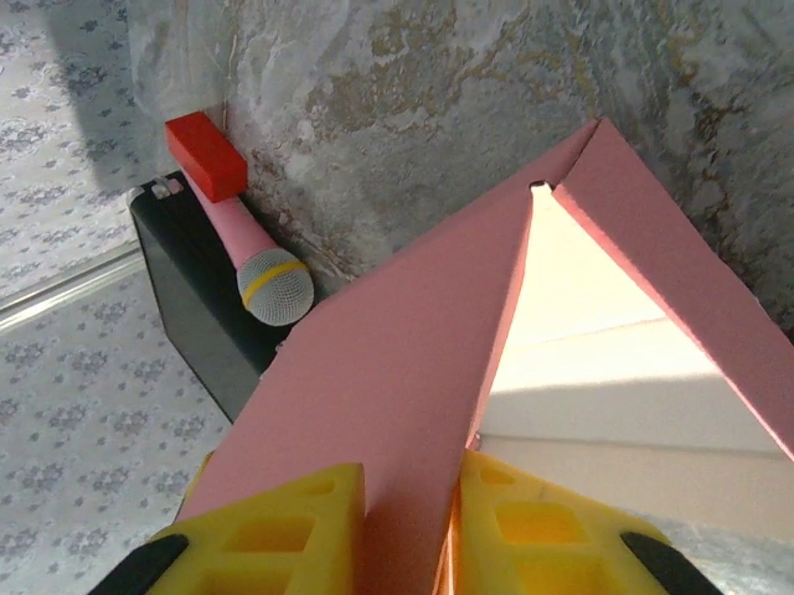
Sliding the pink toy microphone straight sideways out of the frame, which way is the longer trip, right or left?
right
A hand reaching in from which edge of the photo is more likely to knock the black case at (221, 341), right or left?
left
